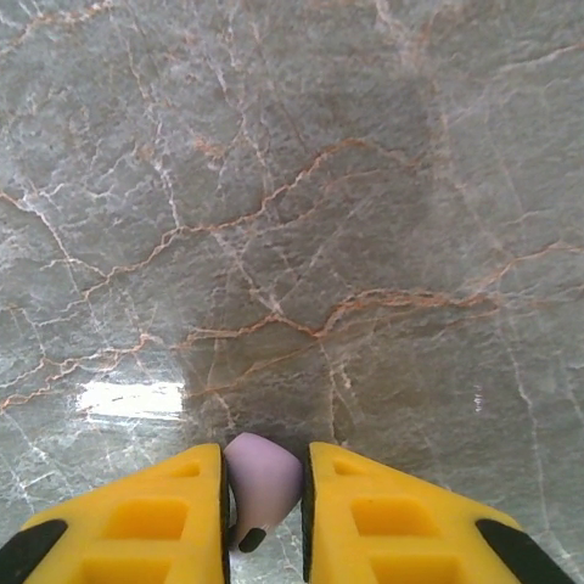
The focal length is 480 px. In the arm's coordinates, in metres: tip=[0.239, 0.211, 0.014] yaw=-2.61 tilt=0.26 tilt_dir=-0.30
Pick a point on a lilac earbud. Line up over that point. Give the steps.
Lilac earbud: pixel (262, 478)
Spot straight below the gripper: (270, 466)
Error right in the image ~ 0.000 m
Error up in the image ~ 0.001 m
Image right, in the arm's axes = (cos(yaw), sin(yaw)) = (cos(-2.61), sin(-2.61)) = (-0.862, -0.507)
Image up, in the arm's axes = (-sin(yaw), cos(yaw)) = (0.507, -0.862)
Move = error right * image right + error up * image up = 0.000 * (-0.862, -0.507) + 0.001 * (0.507, -0.862) = (0.001, -0.001) m
New position = tip + move = (0.239, 0.211) + (0.001, -0.001) = (0.240, 0.210) m
Distance to move = sqrt(0.001**2 + (-0.001)**2) = 0.001 m
Lined up before the move (within 0.02 m)? 0.001 < 0.02, so yes
